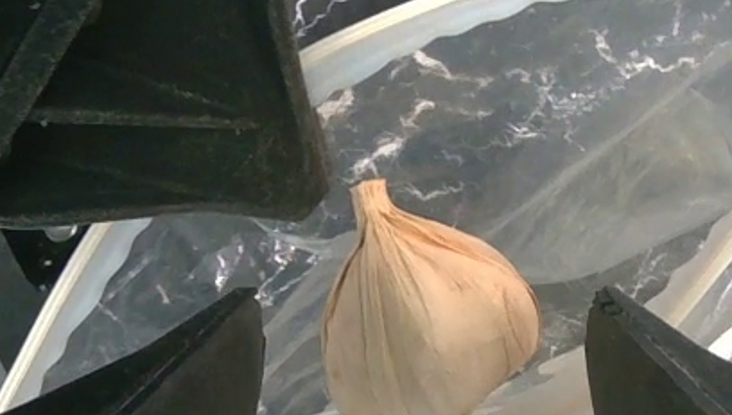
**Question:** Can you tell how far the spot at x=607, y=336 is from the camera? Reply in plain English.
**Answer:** Close to 5.0 inches.

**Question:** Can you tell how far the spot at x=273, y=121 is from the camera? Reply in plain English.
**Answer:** Close to 5.8 inches.

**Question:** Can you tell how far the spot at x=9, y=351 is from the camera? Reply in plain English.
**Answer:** Close to 17.1 inches.

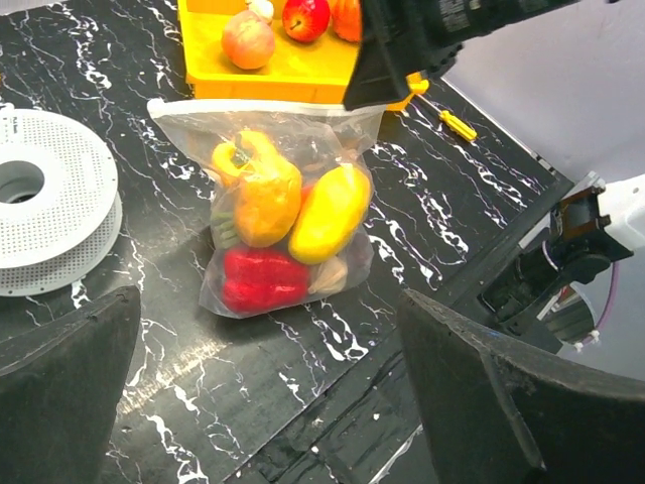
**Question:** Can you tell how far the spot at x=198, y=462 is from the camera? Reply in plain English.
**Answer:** Close to 15.5 inches.

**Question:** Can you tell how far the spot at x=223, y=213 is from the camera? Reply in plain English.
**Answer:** Close to 16.6 inches.

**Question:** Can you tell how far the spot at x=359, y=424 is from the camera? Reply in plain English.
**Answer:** Close to 18.3 inches.

